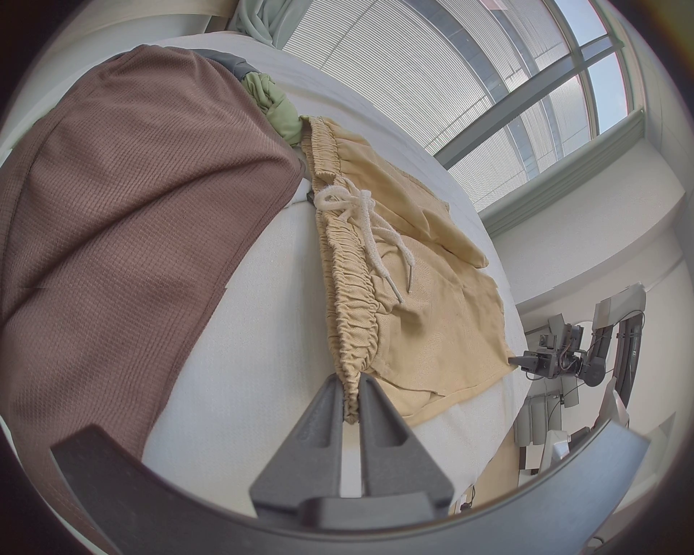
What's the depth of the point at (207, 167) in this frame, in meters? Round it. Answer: approx. 0.09 meters
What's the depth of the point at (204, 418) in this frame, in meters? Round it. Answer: approx. 0.07 meters
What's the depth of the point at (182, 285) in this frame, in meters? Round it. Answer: approx. 0.08 meters
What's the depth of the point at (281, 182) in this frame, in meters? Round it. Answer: approx. 0.14 meters
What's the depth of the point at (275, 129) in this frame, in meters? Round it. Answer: approx. 0.17 meters
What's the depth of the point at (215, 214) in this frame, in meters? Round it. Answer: approx. 0.10 meters
